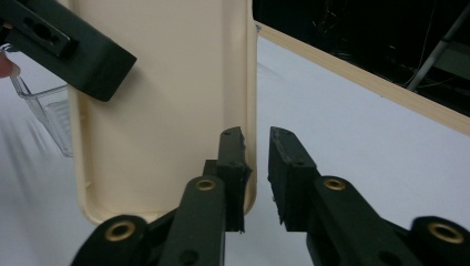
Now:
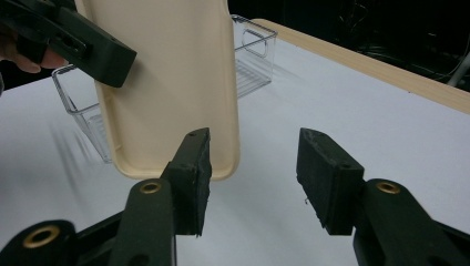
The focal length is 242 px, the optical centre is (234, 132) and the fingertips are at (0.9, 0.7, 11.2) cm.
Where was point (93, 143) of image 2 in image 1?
[50, 133]
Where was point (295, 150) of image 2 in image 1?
[267, 149]
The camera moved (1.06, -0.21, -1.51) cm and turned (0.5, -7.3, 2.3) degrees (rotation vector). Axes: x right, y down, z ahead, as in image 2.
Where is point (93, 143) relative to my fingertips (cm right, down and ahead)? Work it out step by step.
Same point in image 1: (50, 133)
Lens distortion: small
With the camera's turn undone = (50, 133) rotated by (-0.5, 7.3, -2.3) degrees = (95, 141)
Disparity in x = 95 - 93 = 2 px, too small to triangulate
Depth ≈ 24.8 cm
Right of the camera ≈ -14.6 cm
Down from the camera ≈ 1.1 cm
Offset = (right, down, depth) - fingertips = (-14.6, 1.1, 24.8) - (0.9, 0.7, 11.2) = (-15.5, 0.4, 13.6) cm
If I closed now, would that point be between the fingertips? no
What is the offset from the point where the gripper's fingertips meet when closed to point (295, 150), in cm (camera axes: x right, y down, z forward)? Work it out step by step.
Same point in image 1: (267, 149)
Lens distortion: small
With the camera's turn undone = (267, 149) rotated by (-0.5, 7.3, -2.3) degrees = (300, 150)
Disparity in x = 300 - 295 = 5 px, too small to triangulate
Depth ≈ 26.4 cm
Right of the camera = (x - centre x) · depth / focal length = (295 - 234) · 26.4 / 242 = 6.7 cm
Down from the camera = (y - centre y) · depth / focal length = (150 - 132) · 26.4 / 242 = 2.0 cm
Offset = (right, down, depth) - fingertips = (6.7, 2.0, 26.4) - (0.9, 0.7, 11.2) = (5.8, 1.3, 15.2) cm
If I closed now, would that point be between the fingertips? no
